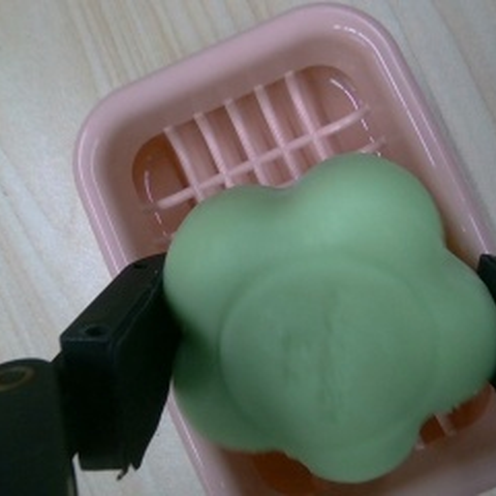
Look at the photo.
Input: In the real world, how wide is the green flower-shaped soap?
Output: About 5.2 centimeters.
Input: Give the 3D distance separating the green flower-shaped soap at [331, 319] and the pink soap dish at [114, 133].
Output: About 7.2 centimeters.
